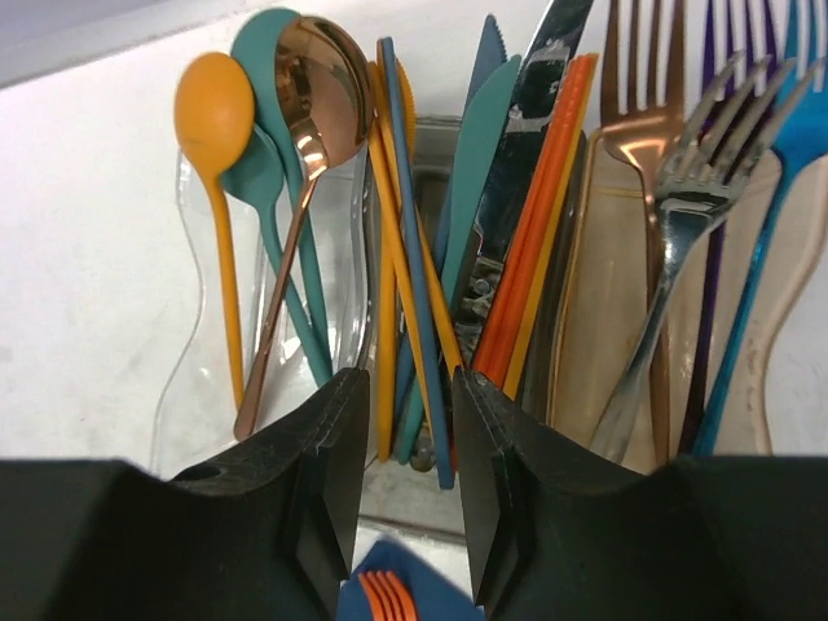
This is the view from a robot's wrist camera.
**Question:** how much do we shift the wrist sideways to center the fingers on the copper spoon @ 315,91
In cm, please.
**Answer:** 2.9 cm left

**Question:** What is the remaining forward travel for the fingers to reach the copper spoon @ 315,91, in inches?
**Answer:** 3.2 in

